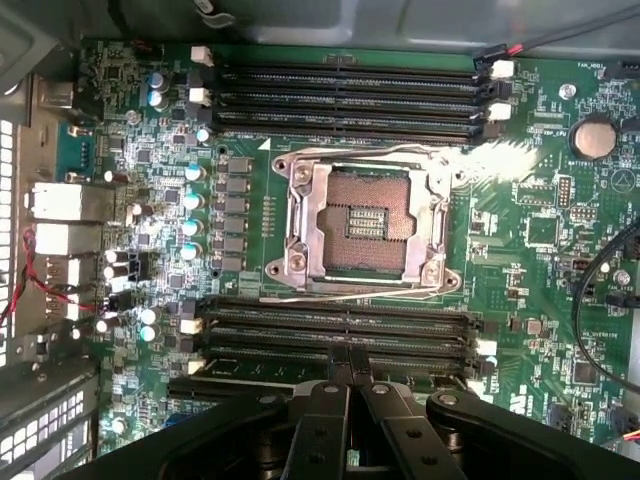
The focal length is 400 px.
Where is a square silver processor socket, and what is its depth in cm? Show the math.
Location: (365, 214)
Edges: (286, 216), (446, 222)
Apparent size = sqrt((446 - 286)**2 + (222 - 216)**2) = 160 px
True size ~ 8.2 cm
Depth = focal length * true size / apparent size = 400 * 8.2 / 160 = 20.5 cm
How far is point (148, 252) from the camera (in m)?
0.214
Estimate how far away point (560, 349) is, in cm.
20.5
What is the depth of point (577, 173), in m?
0.201
